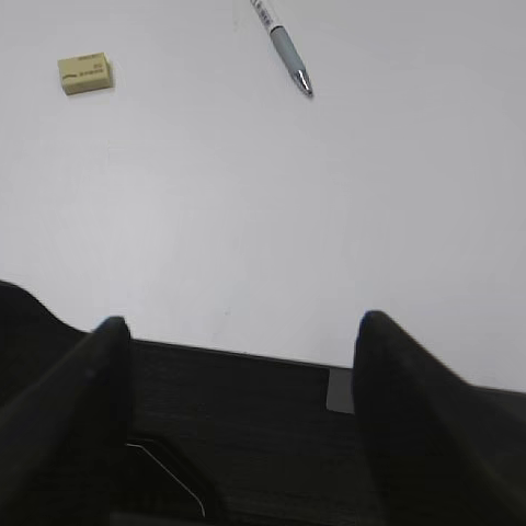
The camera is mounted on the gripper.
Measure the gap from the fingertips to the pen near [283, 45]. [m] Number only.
0.301
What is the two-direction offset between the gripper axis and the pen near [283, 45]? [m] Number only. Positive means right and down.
[0.031, -0.043]
